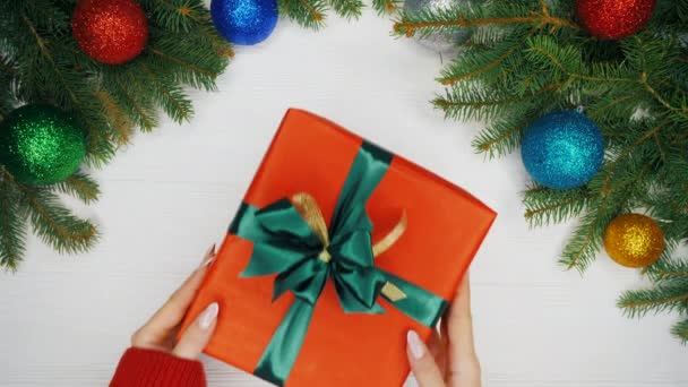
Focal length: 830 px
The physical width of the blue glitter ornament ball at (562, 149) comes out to 8.1 centimetres.
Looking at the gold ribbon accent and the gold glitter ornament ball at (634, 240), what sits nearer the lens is the gold ribbon accent.
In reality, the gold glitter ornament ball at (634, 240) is 6.1 centimetres wide.
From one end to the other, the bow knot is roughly 14.2 centimetres.
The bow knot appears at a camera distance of 70.6 centimetres.
